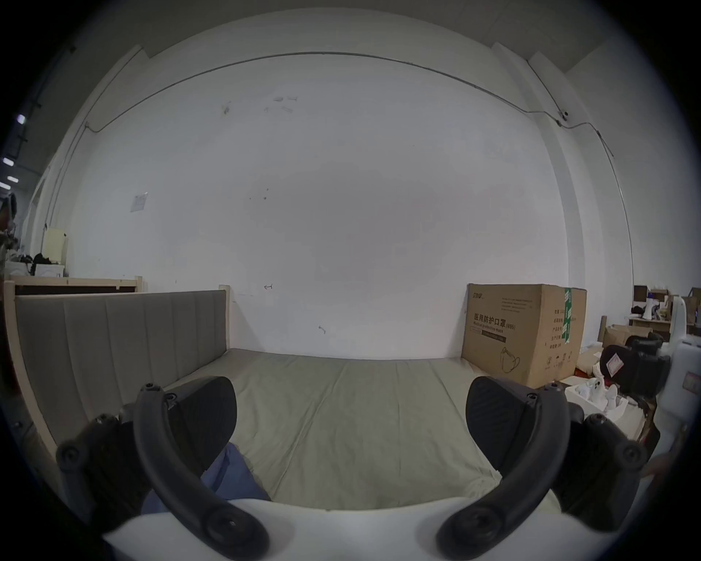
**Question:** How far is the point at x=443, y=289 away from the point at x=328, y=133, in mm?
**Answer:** They're about 1301mm apart.

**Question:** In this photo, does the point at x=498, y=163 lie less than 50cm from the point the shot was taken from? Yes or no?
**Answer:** no

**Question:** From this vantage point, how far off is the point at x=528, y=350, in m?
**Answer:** I'd estimate 0.673m.

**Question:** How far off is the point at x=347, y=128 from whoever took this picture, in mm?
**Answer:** Close to 1204mm.

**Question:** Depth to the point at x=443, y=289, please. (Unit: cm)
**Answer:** It's about 122.9cm away.

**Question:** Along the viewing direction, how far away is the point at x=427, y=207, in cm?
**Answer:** Close to 122.4cm.

